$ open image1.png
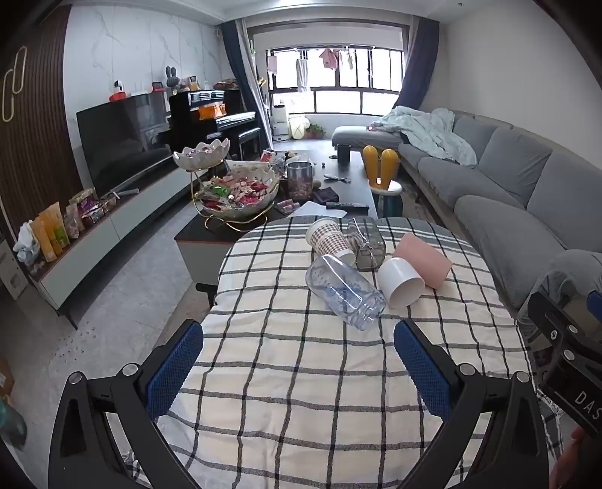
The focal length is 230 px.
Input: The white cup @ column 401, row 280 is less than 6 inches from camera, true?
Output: no
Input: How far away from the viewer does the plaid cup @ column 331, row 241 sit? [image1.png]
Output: Its depth is about 16.3 inches.
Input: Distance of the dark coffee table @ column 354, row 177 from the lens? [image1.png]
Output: Maybe 43.6 inches.
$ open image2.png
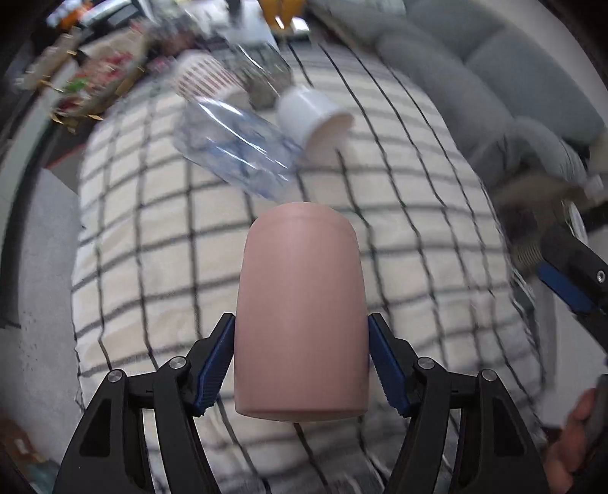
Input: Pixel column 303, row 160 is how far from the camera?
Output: Pixel column 303, row 160 sits about 9.5 inches away.
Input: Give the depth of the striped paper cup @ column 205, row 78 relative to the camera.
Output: 7.6 inches from the camera.
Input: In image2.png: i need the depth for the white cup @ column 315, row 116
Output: It's roughly 7.2 inches from the lens.
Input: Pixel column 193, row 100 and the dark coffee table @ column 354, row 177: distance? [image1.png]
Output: I get 79.0 inches.
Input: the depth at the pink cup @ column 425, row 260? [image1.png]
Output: 14.2 inches, roughly.
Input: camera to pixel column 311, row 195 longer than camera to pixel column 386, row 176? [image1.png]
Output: no
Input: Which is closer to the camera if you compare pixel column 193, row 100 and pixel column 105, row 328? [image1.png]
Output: Pixel column 105, row 328 is closer to the camera.
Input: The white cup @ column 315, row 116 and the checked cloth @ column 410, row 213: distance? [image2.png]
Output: Somewhere around 5.7 inches.
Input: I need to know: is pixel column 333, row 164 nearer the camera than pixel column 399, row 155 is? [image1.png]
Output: yes
